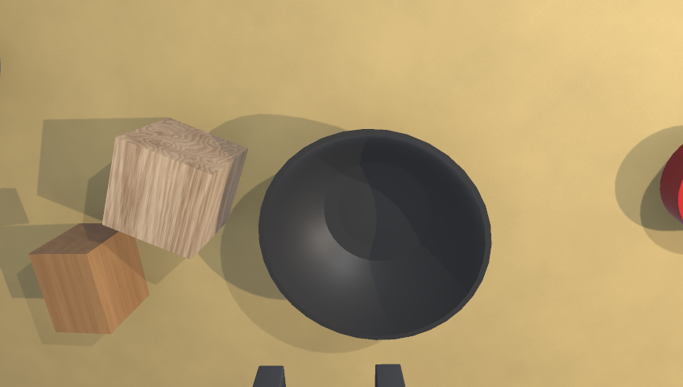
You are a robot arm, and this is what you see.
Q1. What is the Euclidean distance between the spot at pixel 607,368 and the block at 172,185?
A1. 30 cm.

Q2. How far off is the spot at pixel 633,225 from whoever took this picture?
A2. 26 cm.

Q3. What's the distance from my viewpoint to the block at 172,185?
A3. 24 cm.

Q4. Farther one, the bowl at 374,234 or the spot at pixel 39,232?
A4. The spot at pixel 39,232.

